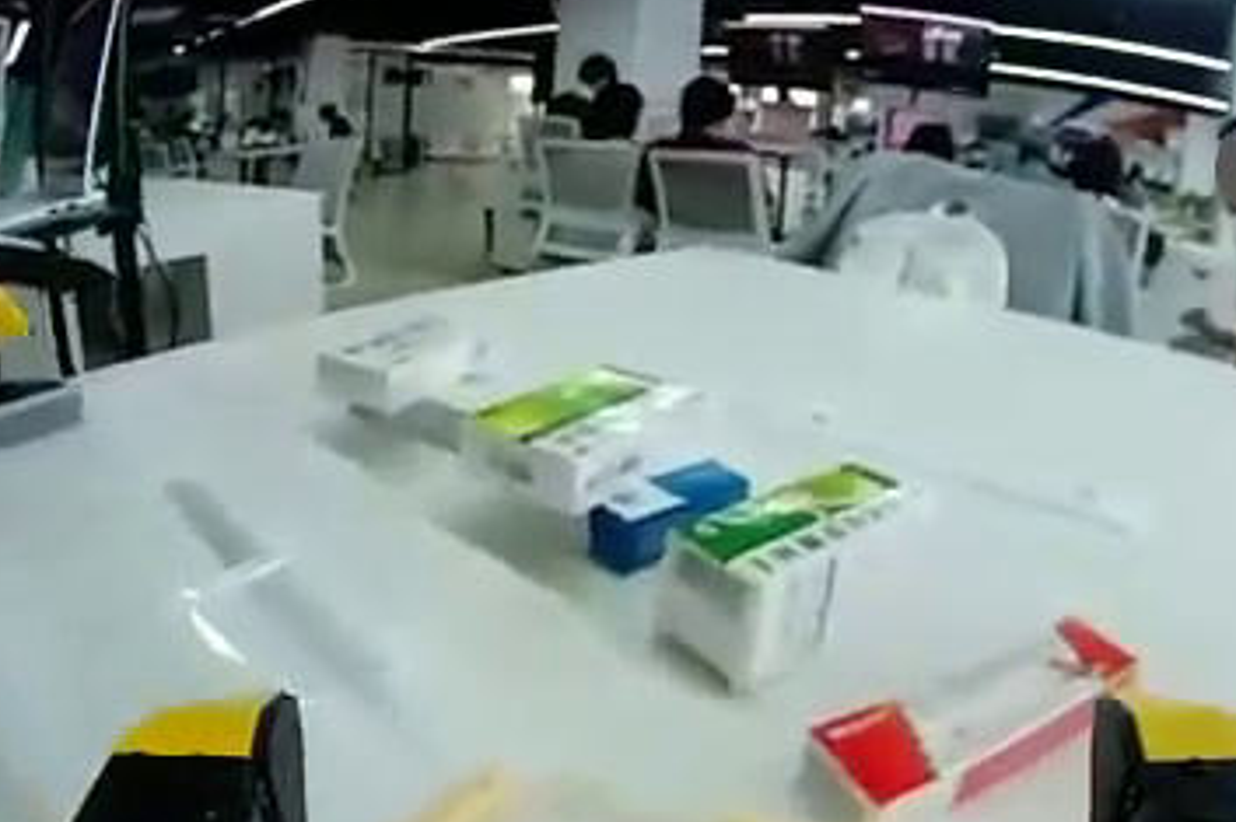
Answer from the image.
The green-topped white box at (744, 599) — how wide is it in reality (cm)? About 5.8cm
